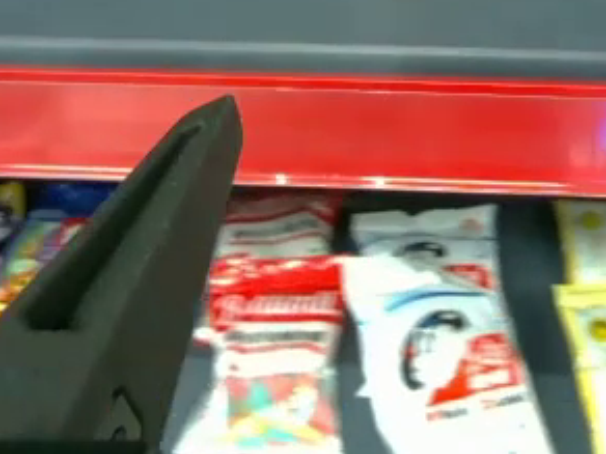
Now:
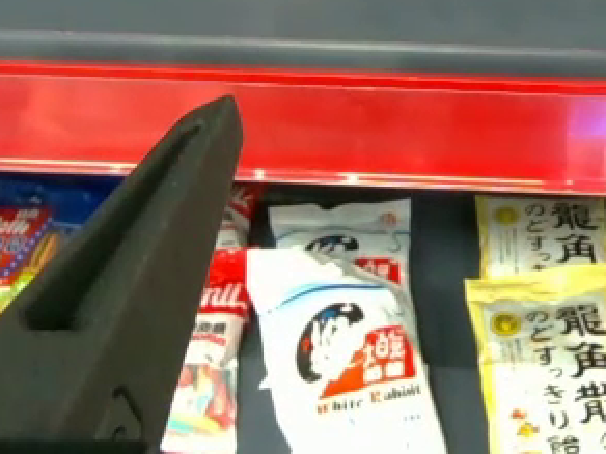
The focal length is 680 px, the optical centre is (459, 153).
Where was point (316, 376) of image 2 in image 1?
[420, 384]
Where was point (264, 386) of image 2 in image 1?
[362, 394]
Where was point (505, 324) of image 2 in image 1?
[603, 330]
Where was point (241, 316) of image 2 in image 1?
[339, 324]
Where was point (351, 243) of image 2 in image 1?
[440, 250]
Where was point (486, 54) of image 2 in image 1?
out of view
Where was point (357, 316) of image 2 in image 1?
[459, 323]
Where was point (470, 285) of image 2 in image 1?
[560, 291]
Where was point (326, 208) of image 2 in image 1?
[411, 214]
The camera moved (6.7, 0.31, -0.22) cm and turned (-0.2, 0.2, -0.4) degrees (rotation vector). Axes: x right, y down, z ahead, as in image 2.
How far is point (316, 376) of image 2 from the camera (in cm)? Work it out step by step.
In image 1: (420, 384)
Lens distortion: small
Corrected for the turn = (420, 384) rotated by (0.2, -0.2, 0.4) degrees = (416, 381)
Parallax in x = 416 - 316 = 100 px
Pixels from centre = 416 - 459 = -43 px
Depth = (focal length × move right - pixels from centre × move ahead) / parallax = (680 × 6.7 - (-43) × (-0.22)) / 100 = (4556 - 9.46) / 100 = 4546.54 / 100 = 45.5 cm
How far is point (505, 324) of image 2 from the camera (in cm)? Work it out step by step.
In image 1: (603, 330)
Lens distortion: small
Corrected for the turn = (603, 330) rotated by (0.2, -0.2, 0.4) degrees = (599, 328)
Parallax in x = 599 - 505 = 94 px
Pixels from centre = 599 - 459 = 140 px
Depth = (focal length × move right - pixels from centre × move ahead) / parallax = (680 × 6.7 - 140 × (-0.22)) / 94 = (4556 - (-30.8)) / 94 = 4586.8 / 94 = 48.8 cm
